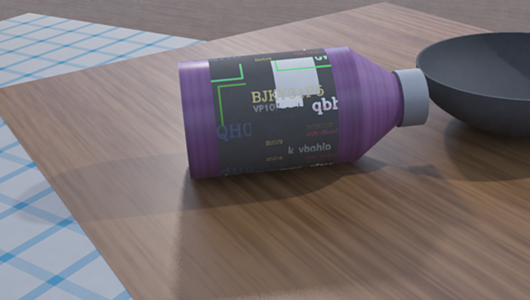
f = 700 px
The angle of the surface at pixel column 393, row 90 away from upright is 31 degrees.
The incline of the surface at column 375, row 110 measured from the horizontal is 80 degrees.
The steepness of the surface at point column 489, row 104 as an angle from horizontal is 84 degrees.
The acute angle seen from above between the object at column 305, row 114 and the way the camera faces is 84 degrees.
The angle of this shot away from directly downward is 64 degrees.
